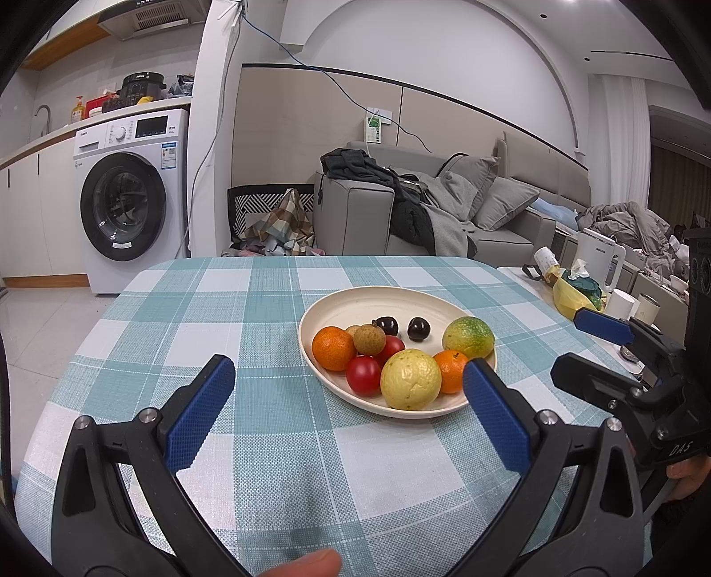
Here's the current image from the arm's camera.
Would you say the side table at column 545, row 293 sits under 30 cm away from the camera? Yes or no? no
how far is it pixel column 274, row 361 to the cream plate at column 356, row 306 12.4 cm
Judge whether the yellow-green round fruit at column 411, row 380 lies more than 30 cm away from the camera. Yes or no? no
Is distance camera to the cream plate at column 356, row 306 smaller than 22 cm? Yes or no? no
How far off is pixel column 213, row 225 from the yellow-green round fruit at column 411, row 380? 112.2 cm
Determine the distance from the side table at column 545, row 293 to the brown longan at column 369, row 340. 73.6 cm
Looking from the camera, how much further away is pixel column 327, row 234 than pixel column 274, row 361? 101.1 cm
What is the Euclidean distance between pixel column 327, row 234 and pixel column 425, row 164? 88.5 cm
